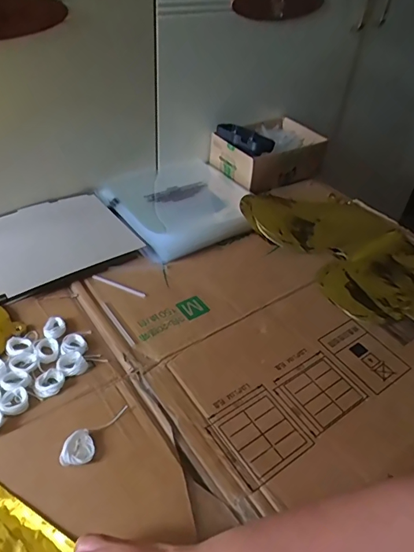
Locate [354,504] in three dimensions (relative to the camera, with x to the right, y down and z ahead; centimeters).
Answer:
(10.1, 15.7, 29.4)

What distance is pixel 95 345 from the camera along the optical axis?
501mm

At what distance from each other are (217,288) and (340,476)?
0.902 feet

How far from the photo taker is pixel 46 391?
1.448ft

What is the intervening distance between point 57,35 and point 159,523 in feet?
2.000

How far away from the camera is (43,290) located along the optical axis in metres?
0.561

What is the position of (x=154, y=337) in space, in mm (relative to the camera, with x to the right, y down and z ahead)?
(-62, 73, 509)

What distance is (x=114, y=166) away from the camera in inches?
28.21

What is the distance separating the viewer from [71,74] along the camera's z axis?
0.626 meters

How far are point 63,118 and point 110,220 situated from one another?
0.552ft

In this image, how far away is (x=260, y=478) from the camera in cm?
40.1

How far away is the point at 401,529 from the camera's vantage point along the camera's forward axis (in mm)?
278

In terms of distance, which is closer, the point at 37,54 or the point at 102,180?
the point at 37,54

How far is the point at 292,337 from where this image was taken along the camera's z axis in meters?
0.534

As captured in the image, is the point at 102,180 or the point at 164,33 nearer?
the point at 102,180

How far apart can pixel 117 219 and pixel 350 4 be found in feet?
1.987

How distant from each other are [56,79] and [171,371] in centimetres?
45.6

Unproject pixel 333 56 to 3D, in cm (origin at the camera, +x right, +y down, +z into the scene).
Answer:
(26.9, -46.7, 91.4)

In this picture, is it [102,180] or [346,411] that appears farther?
[102,180]

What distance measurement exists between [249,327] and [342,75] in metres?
0.667

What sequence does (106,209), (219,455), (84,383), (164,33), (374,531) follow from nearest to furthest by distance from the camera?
(374,531) < (219,455) < (84,383) < (106,209) < (164,33)

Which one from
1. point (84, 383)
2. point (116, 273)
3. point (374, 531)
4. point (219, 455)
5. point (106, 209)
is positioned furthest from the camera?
point (106, 209)

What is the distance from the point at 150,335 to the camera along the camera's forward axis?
1.675ft
